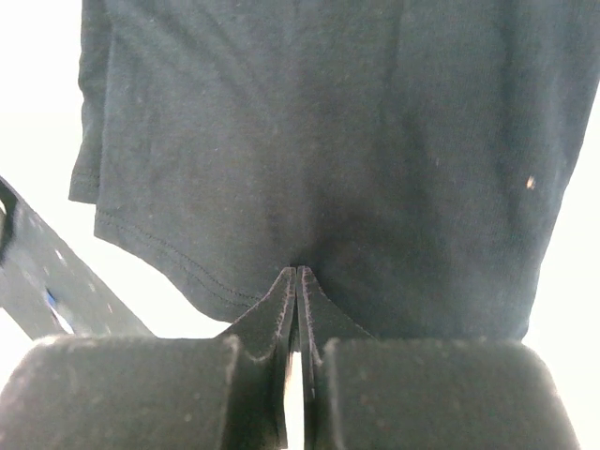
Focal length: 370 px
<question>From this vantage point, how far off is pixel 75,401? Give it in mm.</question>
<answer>roughly 31 millimeters</answer>
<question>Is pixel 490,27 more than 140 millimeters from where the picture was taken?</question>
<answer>no</answer>
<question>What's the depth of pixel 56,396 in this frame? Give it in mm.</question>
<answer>roughly 31 millimeters</answer>
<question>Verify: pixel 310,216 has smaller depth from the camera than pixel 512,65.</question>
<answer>no</answer>
